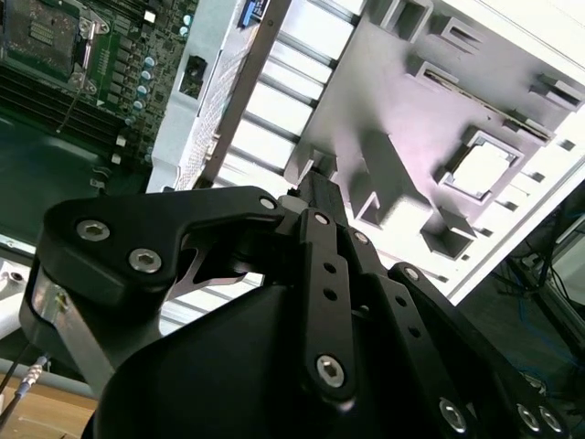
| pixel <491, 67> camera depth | 12.6 in |
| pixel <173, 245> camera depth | 3.3 in |
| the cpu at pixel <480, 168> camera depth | 13.9 in |
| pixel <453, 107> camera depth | 13.4 in |
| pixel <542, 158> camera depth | 14.5 in |
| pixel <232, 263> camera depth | 4.4 in |
